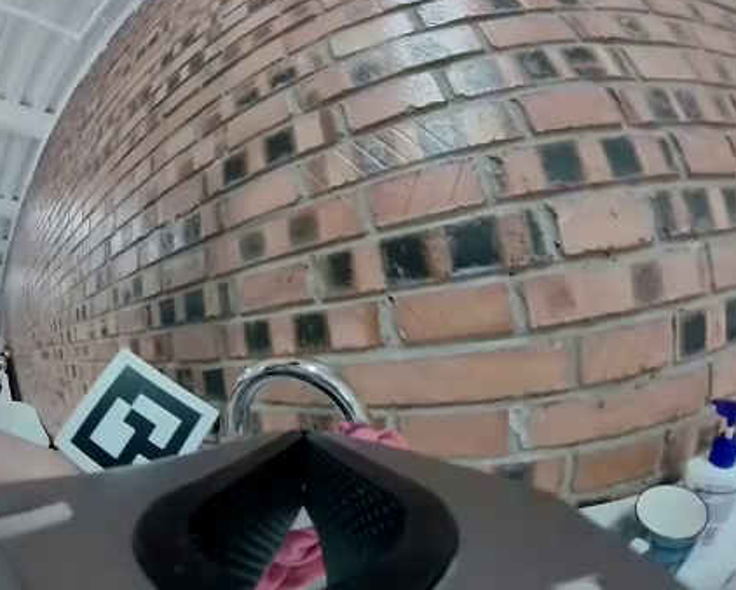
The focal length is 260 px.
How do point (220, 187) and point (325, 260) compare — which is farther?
point (220, 187)

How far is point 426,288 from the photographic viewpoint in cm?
25.6

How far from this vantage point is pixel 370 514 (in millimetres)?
68

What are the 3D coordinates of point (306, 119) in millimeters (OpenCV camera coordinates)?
(-67, -218, 288)

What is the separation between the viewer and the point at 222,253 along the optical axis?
1.052 ft

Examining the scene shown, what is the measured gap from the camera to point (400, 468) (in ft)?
0.248

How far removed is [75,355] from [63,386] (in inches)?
12.75

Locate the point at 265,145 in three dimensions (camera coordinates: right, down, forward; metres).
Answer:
(-0.124, -0.198, 0.302)

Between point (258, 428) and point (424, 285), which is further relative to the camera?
point (258, 428)

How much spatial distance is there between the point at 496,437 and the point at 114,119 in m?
1.031

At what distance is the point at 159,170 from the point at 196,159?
0.115 metres

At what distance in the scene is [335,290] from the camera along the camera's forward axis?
0.280m

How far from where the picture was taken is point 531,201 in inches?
9.09

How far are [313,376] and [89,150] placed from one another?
99.7 centimetres

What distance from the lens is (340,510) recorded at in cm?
7.9

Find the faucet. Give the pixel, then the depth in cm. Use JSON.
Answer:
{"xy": [293, 369], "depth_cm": 20.0}

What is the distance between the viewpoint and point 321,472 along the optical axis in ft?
0.295

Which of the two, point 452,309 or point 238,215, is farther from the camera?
point 238,215
